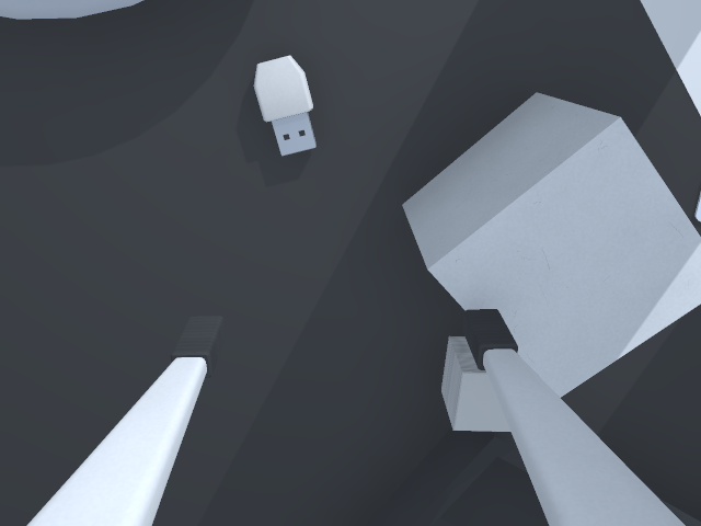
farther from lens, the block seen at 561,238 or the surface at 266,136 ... surface at 266,136
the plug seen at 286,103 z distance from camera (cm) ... 17.5
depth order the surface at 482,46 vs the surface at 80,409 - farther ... surface at 80,409
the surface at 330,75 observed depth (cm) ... 17.9
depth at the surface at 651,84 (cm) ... 18.3
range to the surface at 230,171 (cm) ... 19.0
